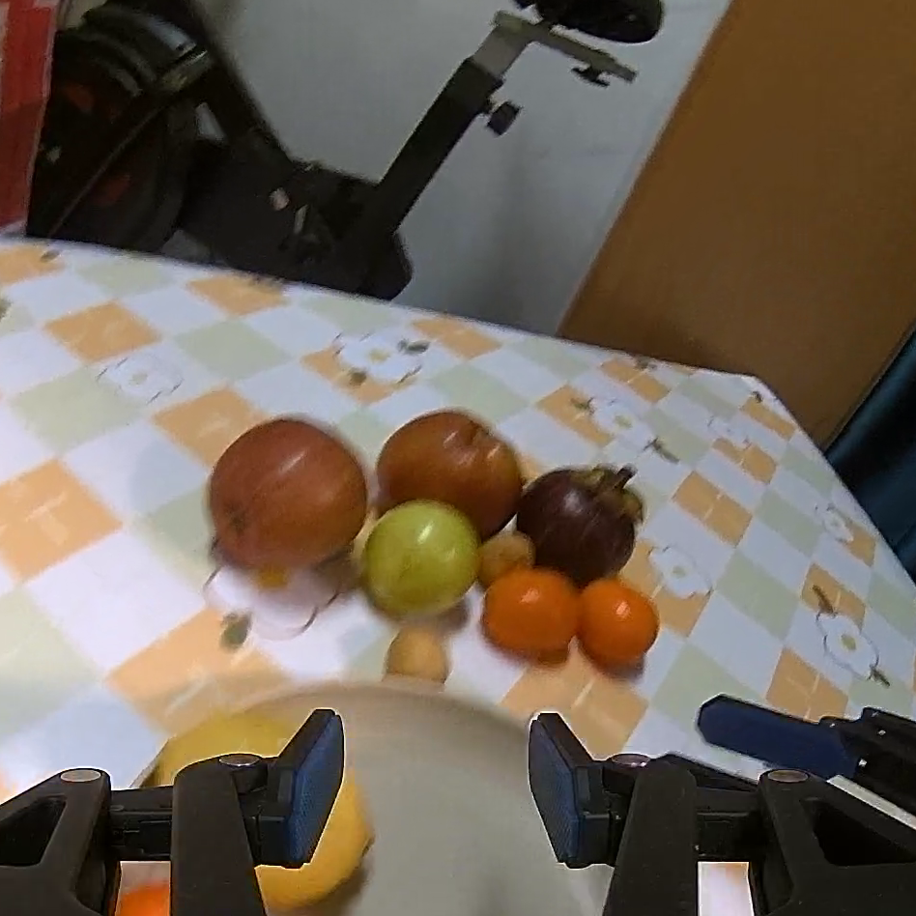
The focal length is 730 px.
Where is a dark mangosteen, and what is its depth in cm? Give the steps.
Position in the image: (579, 523)
Edges: (519, 532), (640, 522)
Span in the image = √((640 - 519)² + (532 - 522)²) = 121 px
Real span ≈ 5.7 cm
Depth = focal length × real span / span in the image = 730 × 5.7 / 121 = 34.4 cm
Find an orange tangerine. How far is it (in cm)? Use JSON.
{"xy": [144, 914], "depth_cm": 15.9}
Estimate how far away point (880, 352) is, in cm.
60.7
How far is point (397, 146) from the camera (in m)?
1.15
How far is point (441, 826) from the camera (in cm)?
23.9
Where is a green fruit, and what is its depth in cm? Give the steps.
Position in the image: (421, 557)
Edges: (383, 614), (453, 509)
Span in the image = √((453 - 383)² + (614 - 509)²) = 126 px
Real span ≈ 5.1 cm
Depth = focal length × real span / span in the image = 730 × 5.1 / 126 = 29.5 cm
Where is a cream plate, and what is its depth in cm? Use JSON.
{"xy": [448, 774], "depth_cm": 25.2}
